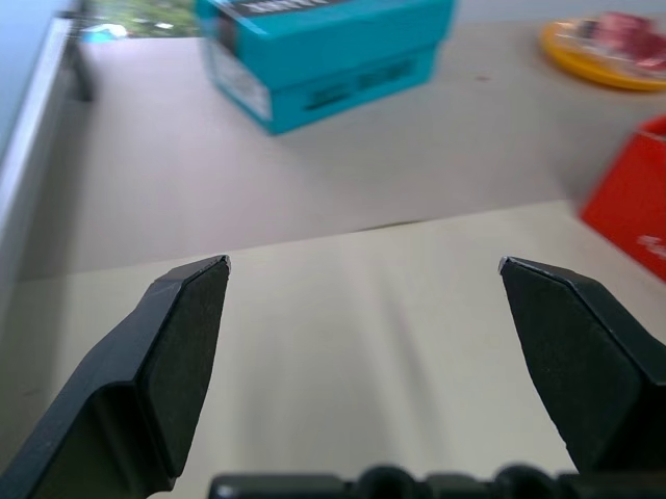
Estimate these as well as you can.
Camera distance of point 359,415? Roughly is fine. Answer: Close to 21cm.
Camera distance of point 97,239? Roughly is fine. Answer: Close to 28cm.
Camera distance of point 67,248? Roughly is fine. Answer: Close to 28cm.
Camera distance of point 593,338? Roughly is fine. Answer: Close to 7cm.
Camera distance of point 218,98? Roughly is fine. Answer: Close to 42cm.
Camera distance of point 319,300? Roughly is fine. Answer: Close to 26cm.
